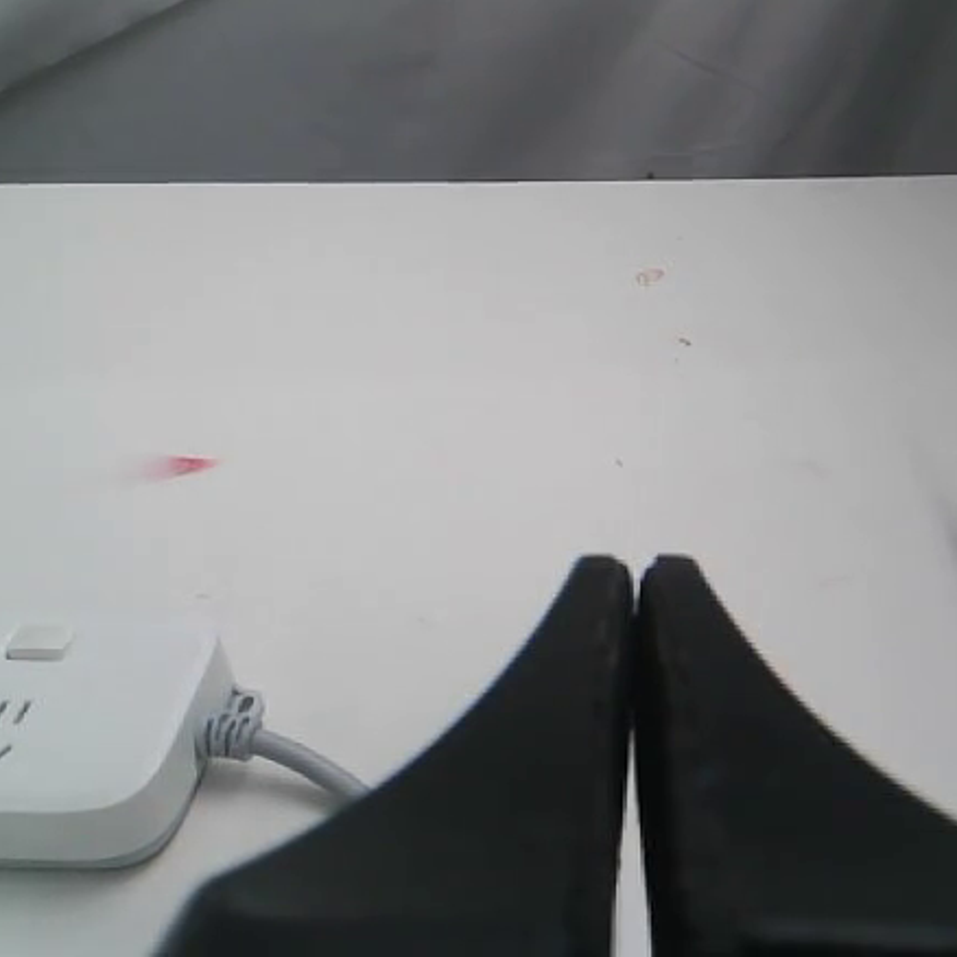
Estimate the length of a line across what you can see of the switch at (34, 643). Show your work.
Real size ≈ 1.8 cm
Edges: (7, 643), (68, 643)
Size in pixels = 68 − 7 = 61 px
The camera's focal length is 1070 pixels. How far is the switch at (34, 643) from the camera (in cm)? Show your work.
Depth = focal length × real size ÷ size in pixels = 1070 × 1.8 ÷ 61 = 31.6 cm
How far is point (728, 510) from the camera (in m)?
0.412
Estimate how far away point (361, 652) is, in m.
0.351
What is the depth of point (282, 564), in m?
0.386
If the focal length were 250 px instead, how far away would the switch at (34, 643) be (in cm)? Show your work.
Depth = focal length × real size ÷ size in pixels = 250 × 1.8 ÷ 61 = 7.4 cm
